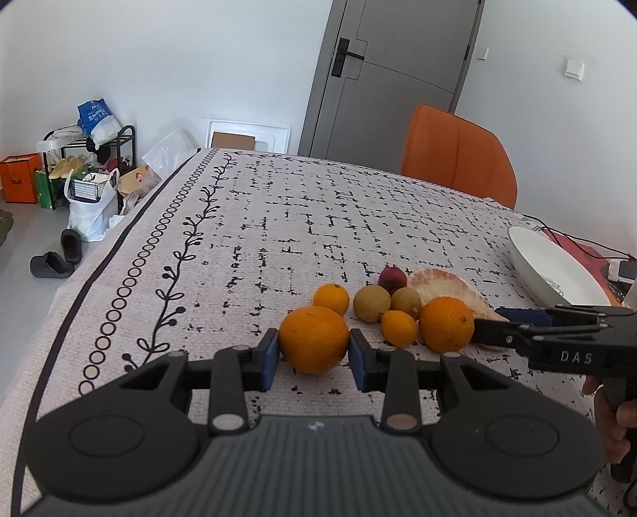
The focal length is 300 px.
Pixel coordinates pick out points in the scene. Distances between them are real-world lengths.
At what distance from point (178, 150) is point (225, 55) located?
0.585 metres

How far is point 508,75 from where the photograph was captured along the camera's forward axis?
1038mm

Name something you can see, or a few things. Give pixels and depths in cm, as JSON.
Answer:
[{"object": "worktop", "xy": [279, 223], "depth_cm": 28.5}]

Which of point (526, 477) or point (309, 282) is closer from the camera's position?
point (526, 477)

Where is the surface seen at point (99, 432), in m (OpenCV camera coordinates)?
(-0.048, 0.037, 0.045)

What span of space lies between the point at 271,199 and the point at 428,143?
57.1cm

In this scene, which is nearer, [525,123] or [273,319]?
[273,319]

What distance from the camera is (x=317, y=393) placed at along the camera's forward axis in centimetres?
15.4

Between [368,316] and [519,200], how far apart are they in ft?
4.223

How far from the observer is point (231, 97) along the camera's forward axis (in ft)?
4.558

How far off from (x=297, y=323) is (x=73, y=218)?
1.694 meters

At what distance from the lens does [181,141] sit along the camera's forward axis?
4.453 feet

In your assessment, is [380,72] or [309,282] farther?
[380,72]

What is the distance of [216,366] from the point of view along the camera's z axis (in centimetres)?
8.5

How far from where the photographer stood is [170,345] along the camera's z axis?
0.508 ft

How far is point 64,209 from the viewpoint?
1.356 meters

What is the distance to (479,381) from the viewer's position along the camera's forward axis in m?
0.078

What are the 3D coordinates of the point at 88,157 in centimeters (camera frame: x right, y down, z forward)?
(-134.1, -63.8, 127.9)
